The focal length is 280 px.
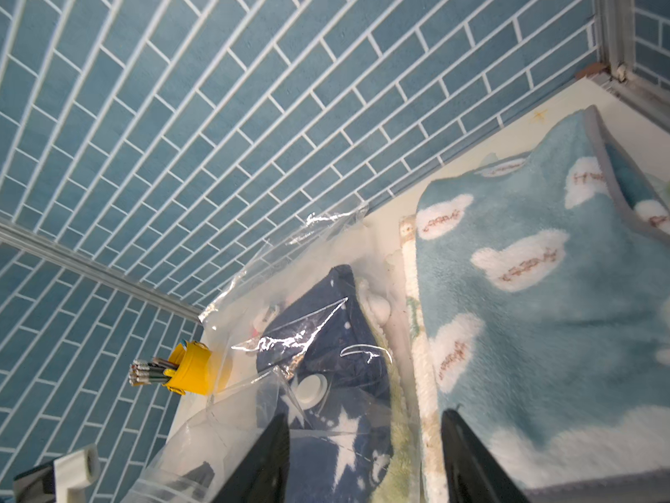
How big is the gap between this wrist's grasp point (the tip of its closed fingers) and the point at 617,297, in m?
0.193

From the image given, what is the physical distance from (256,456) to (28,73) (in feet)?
2.326

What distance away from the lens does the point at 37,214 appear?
2.326ft

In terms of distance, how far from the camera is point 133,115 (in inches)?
21.43

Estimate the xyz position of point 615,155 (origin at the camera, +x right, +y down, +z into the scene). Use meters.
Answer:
(0.243, -0.078, 0.228)

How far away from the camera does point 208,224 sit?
2.397 feet

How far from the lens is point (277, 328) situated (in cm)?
49.3

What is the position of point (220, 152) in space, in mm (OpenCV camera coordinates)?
(-226, -185, 591)

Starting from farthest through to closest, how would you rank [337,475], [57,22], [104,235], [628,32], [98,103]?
[104,235], [98,103], [57,22], [628,32], [337,475]

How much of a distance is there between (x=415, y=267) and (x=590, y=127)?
20.3 cm

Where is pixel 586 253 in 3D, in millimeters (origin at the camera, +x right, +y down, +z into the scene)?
(187, 1, 196)

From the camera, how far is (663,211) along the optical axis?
0.616 feet

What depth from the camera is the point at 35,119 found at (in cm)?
55.2

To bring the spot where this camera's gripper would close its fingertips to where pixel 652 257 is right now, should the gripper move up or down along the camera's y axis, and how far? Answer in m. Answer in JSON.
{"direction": "up", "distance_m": 0.050}

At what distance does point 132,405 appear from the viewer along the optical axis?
0.785 meters

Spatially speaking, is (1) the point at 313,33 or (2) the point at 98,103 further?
(2) the point at 98,103

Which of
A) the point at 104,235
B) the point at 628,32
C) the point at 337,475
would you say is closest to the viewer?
the point at 337,475

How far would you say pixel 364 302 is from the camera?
17.67 inches

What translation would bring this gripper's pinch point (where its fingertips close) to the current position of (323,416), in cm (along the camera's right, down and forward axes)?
(-2.2, 14.6, 26.8)

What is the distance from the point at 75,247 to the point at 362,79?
825mm

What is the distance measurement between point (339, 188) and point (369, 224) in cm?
10.2

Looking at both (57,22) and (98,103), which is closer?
(57,22)

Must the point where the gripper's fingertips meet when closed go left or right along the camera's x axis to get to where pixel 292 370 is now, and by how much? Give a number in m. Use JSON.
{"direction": "left", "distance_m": 0.071}

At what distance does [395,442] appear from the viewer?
0.297 m

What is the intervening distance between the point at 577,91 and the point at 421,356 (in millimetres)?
480

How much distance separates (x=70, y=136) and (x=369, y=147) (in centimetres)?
56.3

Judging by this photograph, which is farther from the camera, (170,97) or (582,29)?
(170,97)
